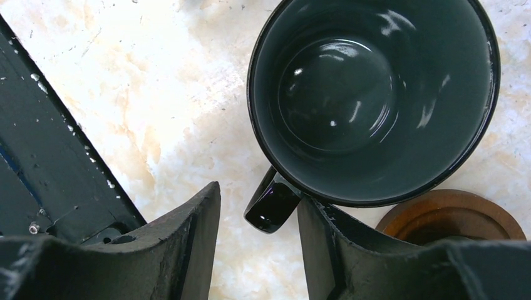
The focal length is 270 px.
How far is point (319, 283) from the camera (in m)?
0.091
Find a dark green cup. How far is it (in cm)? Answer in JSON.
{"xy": [373, 79], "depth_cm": 15.7}
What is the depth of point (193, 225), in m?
0.089
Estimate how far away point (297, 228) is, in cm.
21.2
